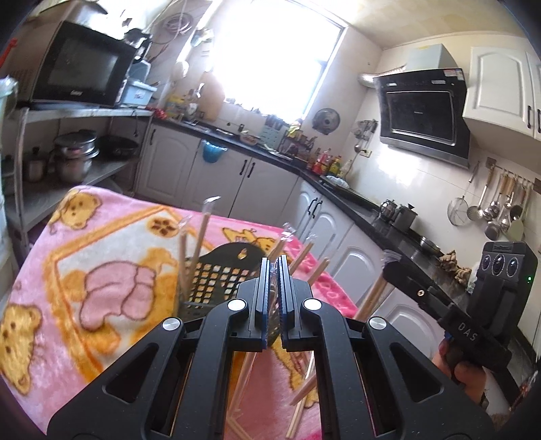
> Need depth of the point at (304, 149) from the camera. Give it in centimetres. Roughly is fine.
That's 203 centimetres.
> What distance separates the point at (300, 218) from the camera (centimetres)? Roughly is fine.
The camera is 146 centimetres from the point at (300, 218).
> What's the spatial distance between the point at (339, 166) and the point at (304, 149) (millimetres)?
~389 millimetres
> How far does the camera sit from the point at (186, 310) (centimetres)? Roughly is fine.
That's 22 centimetres.
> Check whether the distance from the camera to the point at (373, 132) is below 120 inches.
Yes
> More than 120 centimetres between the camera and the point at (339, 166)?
Yes
